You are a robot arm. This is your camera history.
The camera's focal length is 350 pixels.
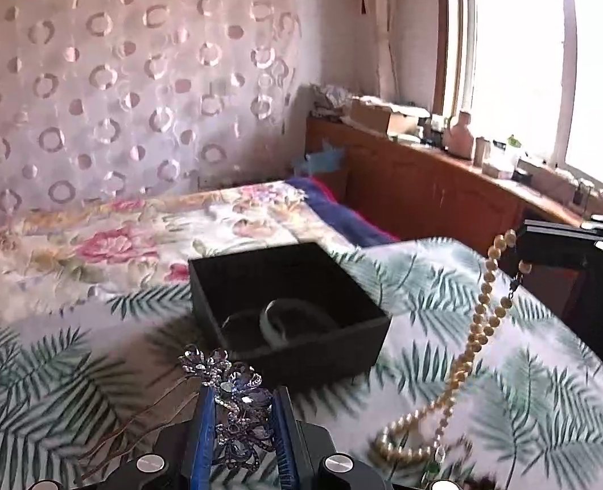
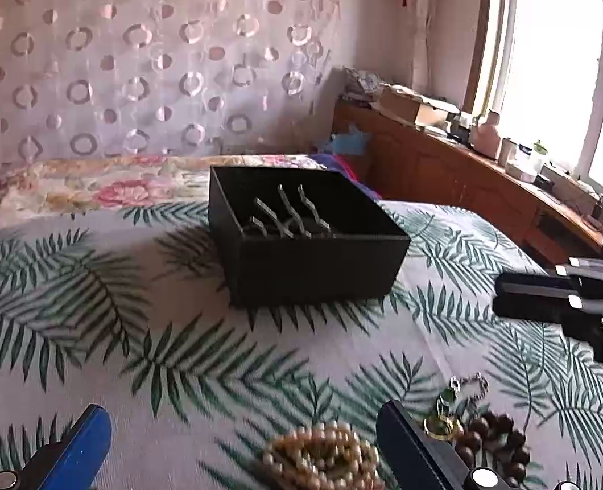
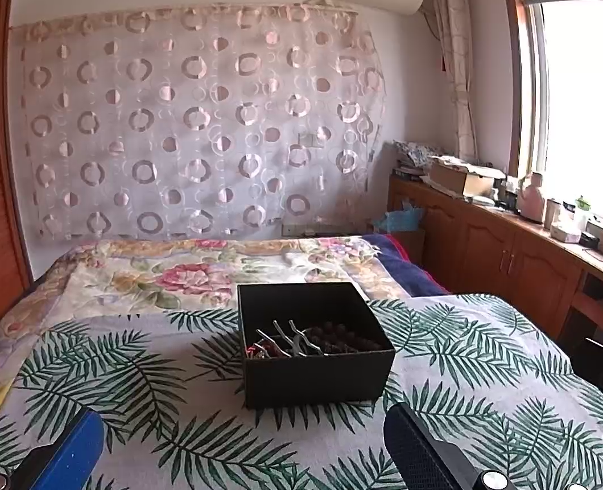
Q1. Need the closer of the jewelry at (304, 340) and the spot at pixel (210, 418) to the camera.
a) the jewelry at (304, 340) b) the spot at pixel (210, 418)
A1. b)

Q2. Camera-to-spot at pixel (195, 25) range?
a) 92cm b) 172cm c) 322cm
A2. b)

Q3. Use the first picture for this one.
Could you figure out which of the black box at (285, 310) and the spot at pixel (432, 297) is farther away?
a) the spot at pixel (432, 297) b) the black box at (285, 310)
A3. a)

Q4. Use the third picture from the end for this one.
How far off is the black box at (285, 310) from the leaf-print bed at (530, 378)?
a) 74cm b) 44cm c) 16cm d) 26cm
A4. d)

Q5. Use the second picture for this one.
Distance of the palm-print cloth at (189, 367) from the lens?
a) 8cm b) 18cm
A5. b)

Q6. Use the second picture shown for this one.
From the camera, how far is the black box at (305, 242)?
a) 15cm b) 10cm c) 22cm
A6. c)

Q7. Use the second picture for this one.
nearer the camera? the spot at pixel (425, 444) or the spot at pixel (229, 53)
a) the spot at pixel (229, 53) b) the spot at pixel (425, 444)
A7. b)

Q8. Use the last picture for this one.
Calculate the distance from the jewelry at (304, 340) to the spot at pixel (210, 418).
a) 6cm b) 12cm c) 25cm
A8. b)

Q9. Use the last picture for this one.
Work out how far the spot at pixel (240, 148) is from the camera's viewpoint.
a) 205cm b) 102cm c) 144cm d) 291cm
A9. a)

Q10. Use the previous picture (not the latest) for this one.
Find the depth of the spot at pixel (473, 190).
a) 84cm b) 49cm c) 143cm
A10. c)

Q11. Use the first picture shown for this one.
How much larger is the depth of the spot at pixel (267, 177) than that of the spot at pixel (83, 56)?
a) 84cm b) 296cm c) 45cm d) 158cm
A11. a)

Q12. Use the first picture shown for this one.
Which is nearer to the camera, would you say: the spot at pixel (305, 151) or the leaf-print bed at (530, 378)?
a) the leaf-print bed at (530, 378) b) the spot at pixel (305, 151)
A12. a)

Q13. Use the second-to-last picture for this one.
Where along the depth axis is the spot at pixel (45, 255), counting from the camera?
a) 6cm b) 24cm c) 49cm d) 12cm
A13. b)

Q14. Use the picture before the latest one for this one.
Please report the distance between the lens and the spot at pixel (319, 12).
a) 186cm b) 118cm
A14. a)

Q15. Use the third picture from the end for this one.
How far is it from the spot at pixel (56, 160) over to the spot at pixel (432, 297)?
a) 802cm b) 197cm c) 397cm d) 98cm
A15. b)

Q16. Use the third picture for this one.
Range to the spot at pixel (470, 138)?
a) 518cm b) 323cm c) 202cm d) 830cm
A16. c)

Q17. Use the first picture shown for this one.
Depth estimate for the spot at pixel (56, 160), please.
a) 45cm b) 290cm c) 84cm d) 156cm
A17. d)

